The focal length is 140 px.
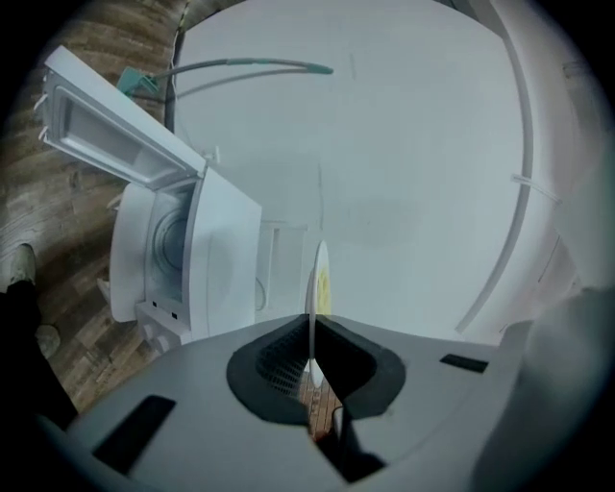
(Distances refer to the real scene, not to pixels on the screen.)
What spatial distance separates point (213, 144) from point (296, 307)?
2.573ft

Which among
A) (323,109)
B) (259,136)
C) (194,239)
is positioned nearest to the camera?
(194,239)

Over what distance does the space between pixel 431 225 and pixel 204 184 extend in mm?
828

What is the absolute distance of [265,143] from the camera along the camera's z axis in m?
0.502

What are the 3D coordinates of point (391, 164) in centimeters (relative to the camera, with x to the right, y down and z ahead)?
(31.6, -30.7, 47.6)

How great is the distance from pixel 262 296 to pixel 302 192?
0.437 metres

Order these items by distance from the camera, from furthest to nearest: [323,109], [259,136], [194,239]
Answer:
[259,136] > [323,109] > [194,239]

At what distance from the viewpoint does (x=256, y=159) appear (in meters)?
0.535

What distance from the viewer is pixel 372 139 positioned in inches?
17.63

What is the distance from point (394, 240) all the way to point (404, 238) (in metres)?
0.047

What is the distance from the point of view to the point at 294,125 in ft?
1.506

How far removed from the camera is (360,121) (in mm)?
423

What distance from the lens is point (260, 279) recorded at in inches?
20.85

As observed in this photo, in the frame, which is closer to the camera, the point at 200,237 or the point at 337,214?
the point at 200,237

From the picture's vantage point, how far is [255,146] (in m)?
0.510

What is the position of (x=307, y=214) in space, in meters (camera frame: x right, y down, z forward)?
(-0.010, -0.126, 0.610)

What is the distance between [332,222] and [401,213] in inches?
11.65

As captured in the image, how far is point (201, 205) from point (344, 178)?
483 millimetres

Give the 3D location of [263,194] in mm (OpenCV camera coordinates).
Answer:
(-196, -215, 595)

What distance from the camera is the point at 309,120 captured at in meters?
0.445

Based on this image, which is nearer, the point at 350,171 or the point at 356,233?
the point at 350,171

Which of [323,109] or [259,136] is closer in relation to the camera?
[323,109]

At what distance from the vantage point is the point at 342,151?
0.484 metres
